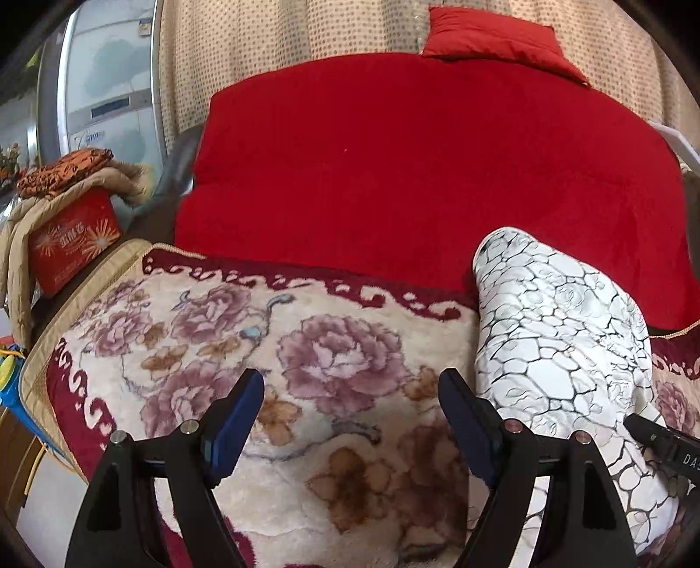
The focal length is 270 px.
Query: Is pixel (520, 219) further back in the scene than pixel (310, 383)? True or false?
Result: True.
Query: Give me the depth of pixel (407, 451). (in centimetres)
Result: 19.1
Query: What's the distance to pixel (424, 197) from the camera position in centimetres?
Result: 42.0
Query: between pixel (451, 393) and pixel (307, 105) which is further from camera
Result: pixel (307, 105)
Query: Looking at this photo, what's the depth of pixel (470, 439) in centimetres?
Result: 7.6
